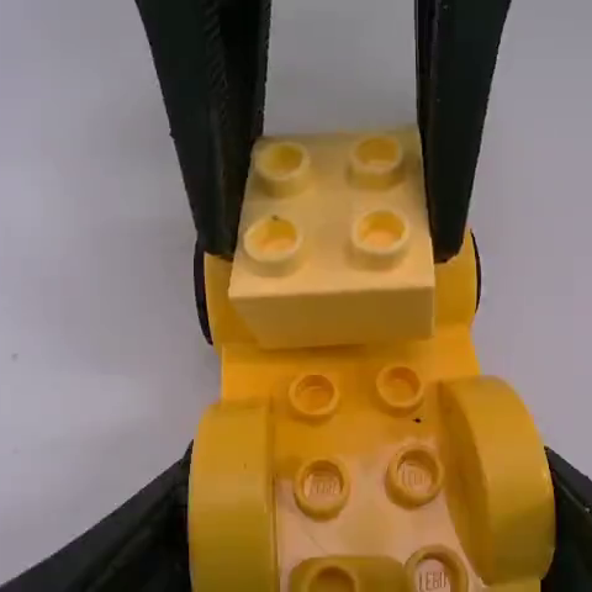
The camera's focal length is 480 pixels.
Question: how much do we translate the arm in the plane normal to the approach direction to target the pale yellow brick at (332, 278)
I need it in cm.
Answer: left: 0.6; up: 4.2

